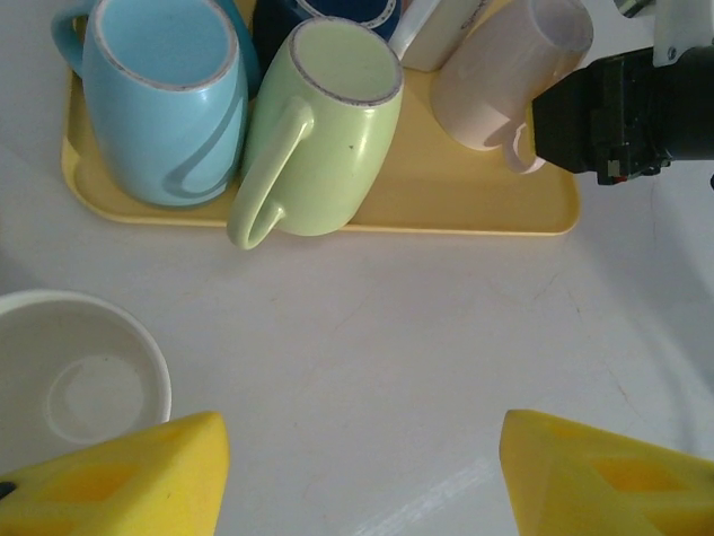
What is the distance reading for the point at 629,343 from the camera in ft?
1.243

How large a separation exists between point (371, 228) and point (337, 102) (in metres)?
0.123

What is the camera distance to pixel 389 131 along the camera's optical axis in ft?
0.757

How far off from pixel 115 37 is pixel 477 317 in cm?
27.6

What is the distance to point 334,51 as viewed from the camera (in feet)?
0.689

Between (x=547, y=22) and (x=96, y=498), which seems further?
(x=547, y=22)

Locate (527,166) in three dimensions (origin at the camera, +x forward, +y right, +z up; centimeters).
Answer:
(35.8, 13.8, 8.2)

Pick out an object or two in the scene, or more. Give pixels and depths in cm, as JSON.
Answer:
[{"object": "yellow tray", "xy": [446, 203], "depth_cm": 34.3}, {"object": "pale mug", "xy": [504, 68], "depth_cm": 29.3}]

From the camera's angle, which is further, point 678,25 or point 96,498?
point 678,25

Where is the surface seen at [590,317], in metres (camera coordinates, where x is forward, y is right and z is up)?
(0.370, 0.196, -0.042)

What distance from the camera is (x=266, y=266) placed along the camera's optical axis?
0.937 feet

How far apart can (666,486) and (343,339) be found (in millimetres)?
234

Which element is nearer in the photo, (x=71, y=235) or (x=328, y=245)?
(x=71, y=235)

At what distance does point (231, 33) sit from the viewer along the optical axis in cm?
19.8

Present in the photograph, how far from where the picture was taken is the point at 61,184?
25.5 cm

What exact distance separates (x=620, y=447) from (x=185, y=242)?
25.3 cm

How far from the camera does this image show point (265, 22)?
0.833 ft

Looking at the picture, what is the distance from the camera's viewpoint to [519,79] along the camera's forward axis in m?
0.293
